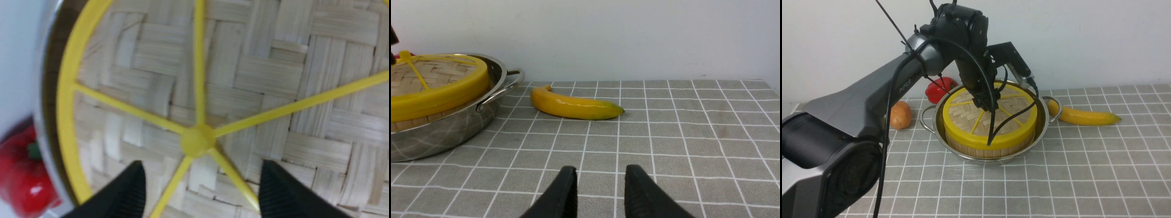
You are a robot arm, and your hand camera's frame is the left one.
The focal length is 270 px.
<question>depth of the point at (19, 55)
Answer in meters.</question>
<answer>0.203 m</answer>
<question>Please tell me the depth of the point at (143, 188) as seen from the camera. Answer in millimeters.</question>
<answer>111 mm</answer>
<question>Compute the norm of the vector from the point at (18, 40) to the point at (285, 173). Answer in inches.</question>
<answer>7.9 in</answer>
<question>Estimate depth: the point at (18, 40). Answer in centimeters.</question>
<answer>19.6 cm</answer>
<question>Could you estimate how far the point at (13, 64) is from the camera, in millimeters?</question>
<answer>202 mm</answer>
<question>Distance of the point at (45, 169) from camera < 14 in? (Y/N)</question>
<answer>Y</answer>
